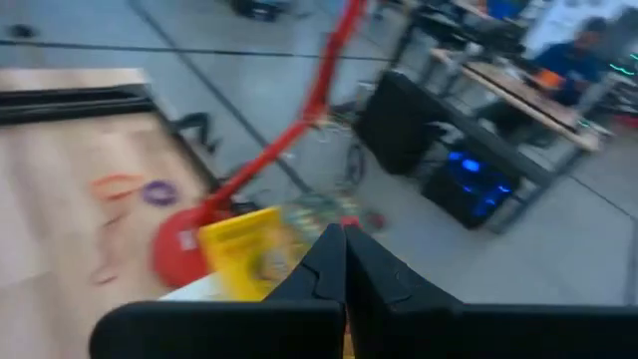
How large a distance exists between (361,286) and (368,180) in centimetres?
221.8

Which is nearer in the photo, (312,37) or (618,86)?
(618,86)

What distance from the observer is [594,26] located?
2.059m

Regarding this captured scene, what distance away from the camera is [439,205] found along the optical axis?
233.0cm

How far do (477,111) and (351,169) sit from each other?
1052 millimetres

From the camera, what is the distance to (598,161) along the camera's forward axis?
157.20 inches

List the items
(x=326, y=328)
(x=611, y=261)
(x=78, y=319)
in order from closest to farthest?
(x=326, y=328) → (x=78, y=319) → (x=611, y=261)

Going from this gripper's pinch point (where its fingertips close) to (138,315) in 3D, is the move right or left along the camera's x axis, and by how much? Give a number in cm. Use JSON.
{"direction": "left", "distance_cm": 3.0}

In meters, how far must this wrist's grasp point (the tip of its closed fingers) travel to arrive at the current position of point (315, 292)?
0.049

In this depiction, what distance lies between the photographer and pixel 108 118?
62.8cm

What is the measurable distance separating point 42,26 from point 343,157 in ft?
7.663

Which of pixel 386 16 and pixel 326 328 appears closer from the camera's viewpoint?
pixel 326 328

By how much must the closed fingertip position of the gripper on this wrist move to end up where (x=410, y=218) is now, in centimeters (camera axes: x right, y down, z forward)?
(60.3, 22.8, 200.6)

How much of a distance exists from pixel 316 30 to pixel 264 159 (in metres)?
4.534

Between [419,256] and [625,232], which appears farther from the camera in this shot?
[625,232]

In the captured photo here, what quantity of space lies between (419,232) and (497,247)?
2.089 feet

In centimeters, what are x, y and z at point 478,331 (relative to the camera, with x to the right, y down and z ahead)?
(1.8, 1.6, 3.5)

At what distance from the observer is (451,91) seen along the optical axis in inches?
100.78

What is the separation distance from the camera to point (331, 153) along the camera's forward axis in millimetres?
2358

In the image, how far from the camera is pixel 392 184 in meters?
2.327

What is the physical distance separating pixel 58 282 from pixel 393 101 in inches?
86.41

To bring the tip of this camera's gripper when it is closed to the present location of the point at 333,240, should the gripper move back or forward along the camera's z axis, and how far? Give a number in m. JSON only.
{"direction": "back", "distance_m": 0.019}

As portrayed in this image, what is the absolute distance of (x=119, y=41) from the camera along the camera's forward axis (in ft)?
8.208

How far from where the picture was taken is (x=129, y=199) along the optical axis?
50.9 centimetres

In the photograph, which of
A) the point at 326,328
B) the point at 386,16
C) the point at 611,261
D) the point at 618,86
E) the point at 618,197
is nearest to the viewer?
the point at 326,328

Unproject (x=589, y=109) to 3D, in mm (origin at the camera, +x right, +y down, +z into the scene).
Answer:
(1764, -465, 2063)

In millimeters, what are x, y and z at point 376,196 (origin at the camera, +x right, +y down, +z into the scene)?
(399, 105, 2162)
